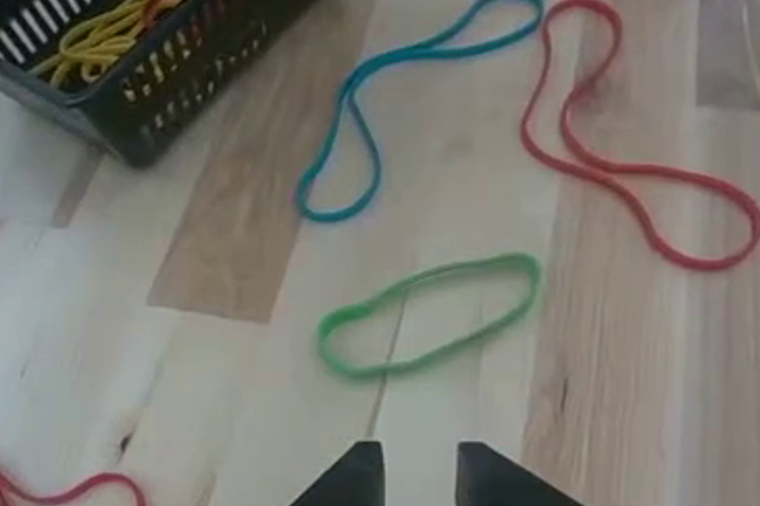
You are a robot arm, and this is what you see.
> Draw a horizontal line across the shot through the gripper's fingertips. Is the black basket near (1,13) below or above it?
above
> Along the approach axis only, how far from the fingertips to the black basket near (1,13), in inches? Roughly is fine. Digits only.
8
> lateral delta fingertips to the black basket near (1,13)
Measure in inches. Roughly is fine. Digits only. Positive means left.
+6
